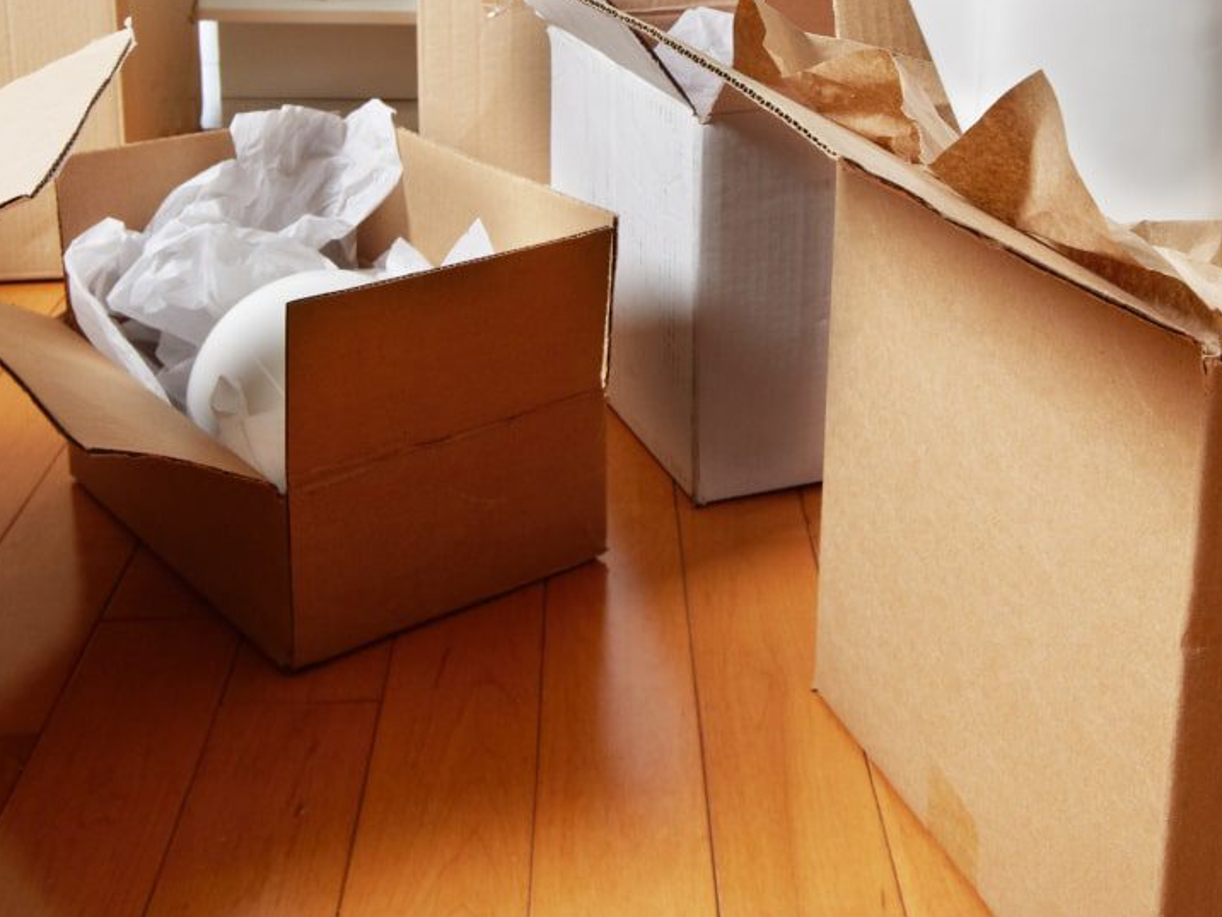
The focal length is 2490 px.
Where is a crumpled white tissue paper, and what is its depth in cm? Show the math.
Location: (239, 238)
Endpoints: (79, 328), (400, 151)
Span in the image = sqrt((400 - 79)^2 + (328 - 151)^2) = 367 px
Physical span: about 21.6 cm
Depth = focal length * physical span / span in the image = 2490 * 21.6 / 367 = 146.6 cm
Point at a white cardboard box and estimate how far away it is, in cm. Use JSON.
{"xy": [686, 236], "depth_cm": 143.7}
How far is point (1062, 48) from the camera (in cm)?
112.4
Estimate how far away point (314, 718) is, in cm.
126.1
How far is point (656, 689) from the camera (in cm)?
129.5
